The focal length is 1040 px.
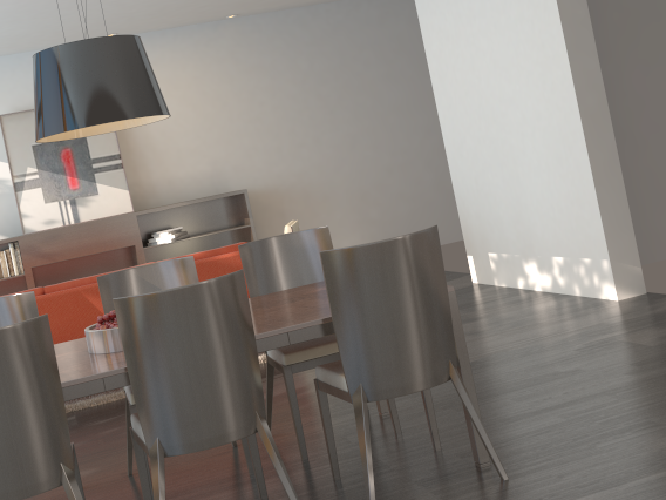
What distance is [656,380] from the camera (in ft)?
16.0

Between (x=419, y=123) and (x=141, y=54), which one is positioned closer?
(x=141, y=54)

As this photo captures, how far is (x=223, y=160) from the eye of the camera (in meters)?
12.0

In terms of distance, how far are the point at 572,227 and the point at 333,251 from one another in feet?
12.8

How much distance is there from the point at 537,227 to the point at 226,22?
18.3 ft

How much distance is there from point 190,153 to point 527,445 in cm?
815

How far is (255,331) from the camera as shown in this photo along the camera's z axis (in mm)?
3938

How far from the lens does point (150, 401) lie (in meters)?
3.63

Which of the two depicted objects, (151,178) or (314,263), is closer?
(314,263)

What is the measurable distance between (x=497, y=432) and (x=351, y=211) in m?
8.00

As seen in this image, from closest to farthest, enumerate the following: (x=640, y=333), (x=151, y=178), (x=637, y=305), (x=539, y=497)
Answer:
1. (x=539, y=497)
2. (x=640, y=333)
3. (x=637, y=305)
4. (x=151, y=178)

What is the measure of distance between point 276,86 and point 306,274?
719 centimetres

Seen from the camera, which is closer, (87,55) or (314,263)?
(87,55)

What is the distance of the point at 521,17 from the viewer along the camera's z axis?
23.9 ft

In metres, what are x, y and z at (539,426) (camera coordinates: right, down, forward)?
(0.87, 0.74, 4.53)

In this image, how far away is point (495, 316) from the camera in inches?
288

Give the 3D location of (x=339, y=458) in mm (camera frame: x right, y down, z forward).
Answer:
(25, 907, 4642)

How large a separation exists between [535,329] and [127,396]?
9.50 feet

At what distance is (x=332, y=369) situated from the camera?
4146mm

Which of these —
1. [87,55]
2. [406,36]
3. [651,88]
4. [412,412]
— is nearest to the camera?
[87,55]

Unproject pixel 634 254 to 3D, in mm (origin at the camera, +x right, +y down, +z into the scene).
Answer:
(1995, 21, 7011)

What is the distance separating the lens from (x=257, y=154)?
39.7 ft

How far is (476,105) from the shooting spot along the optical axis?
8.26 m
